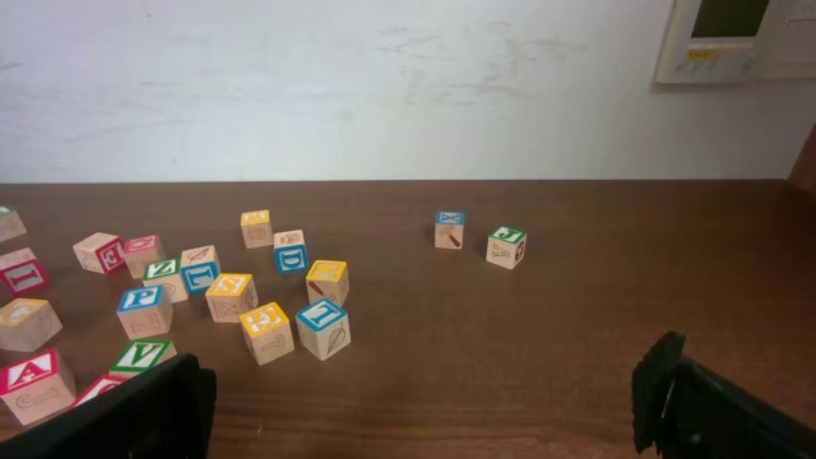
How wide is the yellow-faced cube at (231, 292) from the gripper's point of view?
I'd estimate 41 mm.
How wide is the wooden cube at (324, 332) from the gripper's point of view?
I'd estimate 42 mm.
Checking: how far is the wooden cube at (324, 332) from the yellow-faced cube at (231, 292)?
Approximately 97 mm.
